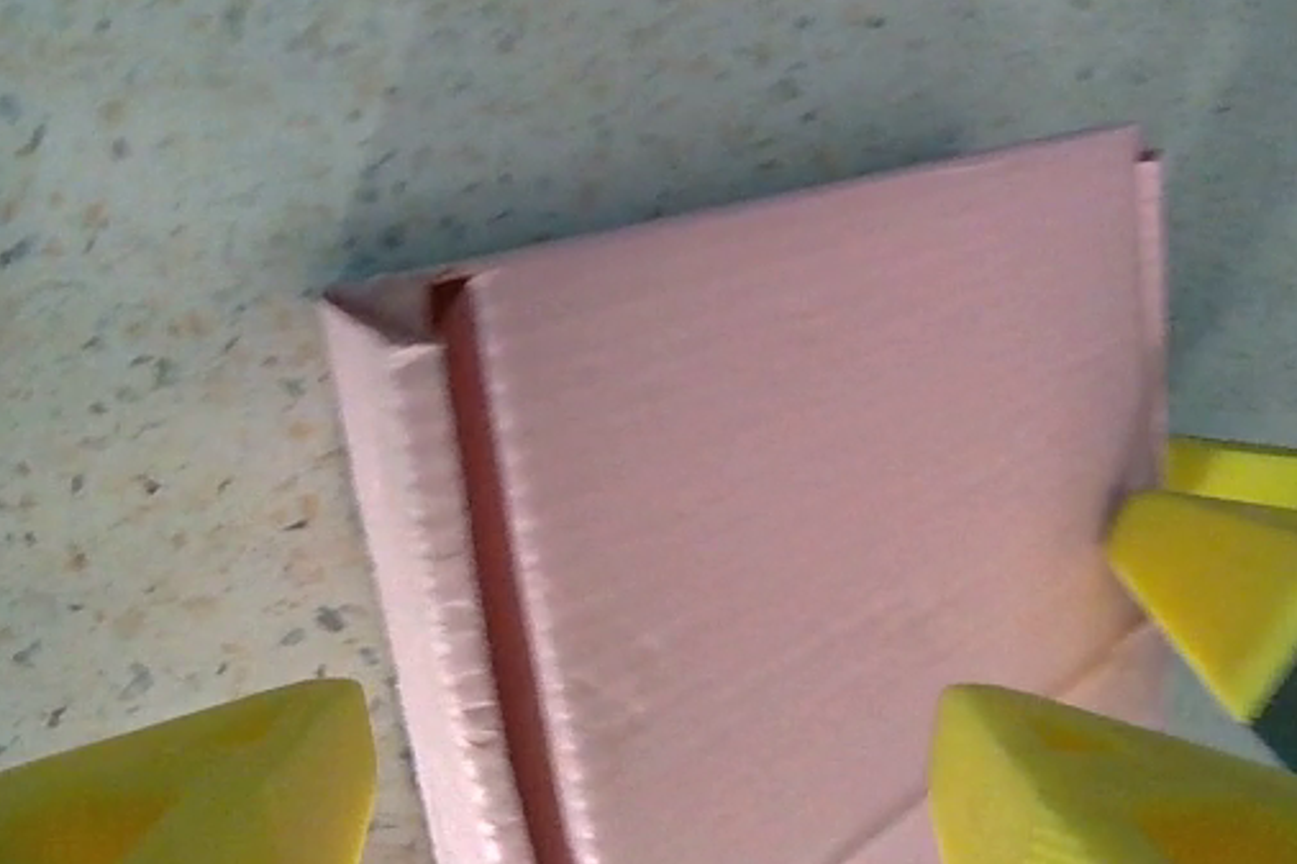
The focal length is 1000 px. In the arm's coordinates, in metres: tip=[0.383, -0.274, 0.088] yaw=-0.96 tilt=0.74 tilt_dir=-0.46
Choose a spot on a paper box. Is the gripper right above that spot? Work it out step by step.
Paper box: pixel (816, 496)
Spot straight below the gripper: (469, 615)
Gap right in the picture ~ 0.052 m
Gap up in the picture ~ 0.008 m
Picture right, in the arm's axes = (cos(yaw), sin(yaw)) = (cos(-0.96), sin(-0.96)) = (0.574, -0.819)
Picture up, in the arm's axes = (-sin(yaw), cos(yaw)) = (0.819, 0.574)
Move = gap right * picture right + gap up * picture up = 0.052 * (0.574, -0.819) + 0.008 * (0.819, 0.574) = (0.036, -0.038) m
Goal = tip + move = (0.383, -0.274) + (0.036, -0.038) = (0.419, -0.312) m
Distance to move = sqrt(0.036**2 + (-0.038)**2) = 0.052 m
Lined up (within 0.02 m)? 0.052 >= 0.02, so no
